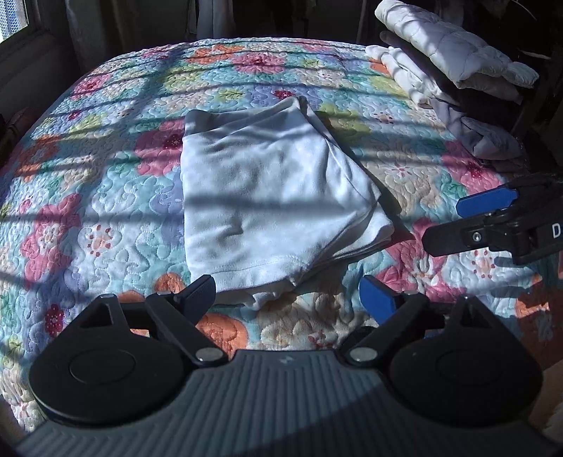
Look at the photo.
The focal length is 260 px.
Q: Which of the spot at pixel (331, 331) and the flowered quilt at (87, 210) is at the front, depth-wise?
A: the spot at pixel (331, 331)
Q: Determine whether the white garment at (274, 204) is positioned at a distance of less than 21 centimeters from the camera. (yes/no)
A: no
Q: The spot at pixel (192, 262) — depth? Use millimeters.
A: 283 millimeters
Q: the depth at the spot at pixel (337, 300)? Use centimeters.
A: 29.3 centimeters
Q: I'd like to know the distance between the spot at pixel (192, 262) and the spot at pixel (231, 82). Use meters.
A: 0.467 meters
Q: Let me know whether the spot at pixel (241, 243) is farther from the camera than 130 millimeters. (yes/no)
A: yes
